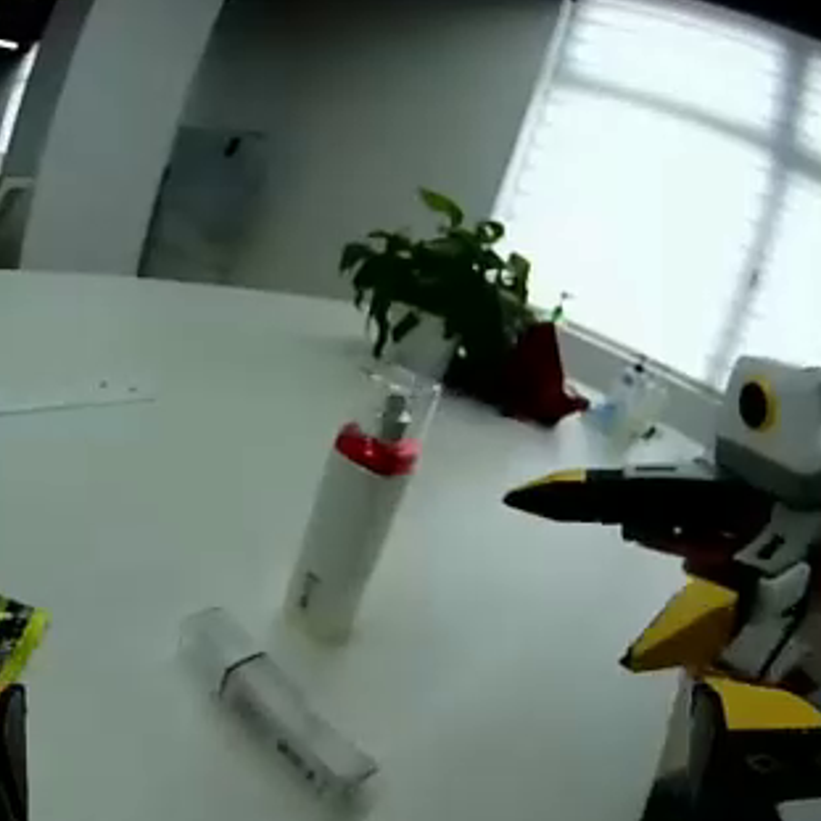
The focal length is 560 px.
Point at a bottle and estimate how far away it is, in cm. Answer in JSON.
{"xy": [376, 458], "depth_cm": 28.7}
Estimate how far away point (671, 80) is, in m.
1.87
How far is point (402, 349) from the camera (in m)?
1.05
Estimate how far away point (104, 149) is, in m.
2.36
